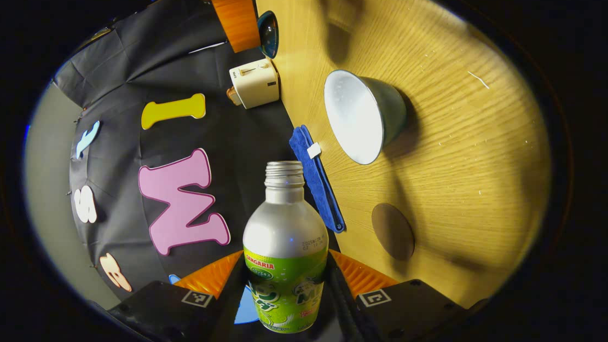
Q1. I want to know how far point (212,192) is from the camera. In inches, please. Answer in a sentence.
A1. Point (212,192) has a depth from the camera of 19.7 inches.

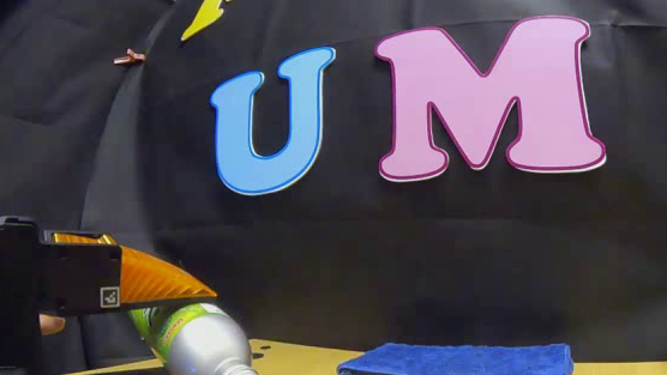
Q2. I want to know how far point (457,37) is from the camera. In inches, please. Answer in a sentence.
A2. Point (457,37) has a depth from the camera of 25.8 inches.

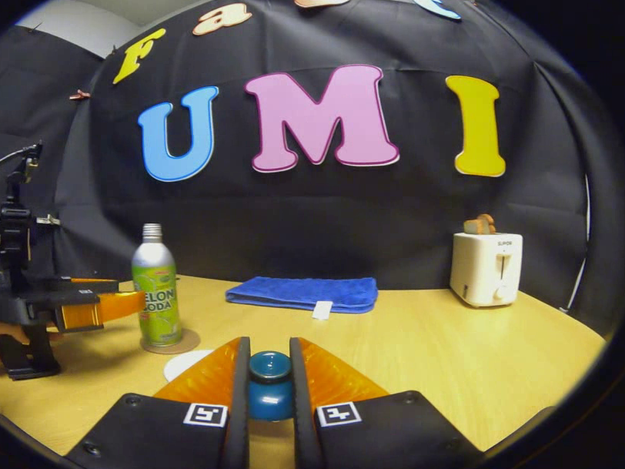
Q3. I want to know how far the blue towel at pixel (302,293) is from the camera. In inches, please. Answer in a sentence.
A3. The blue towel at pixel (302,293) has a depth from the camera of 23.9 inches.

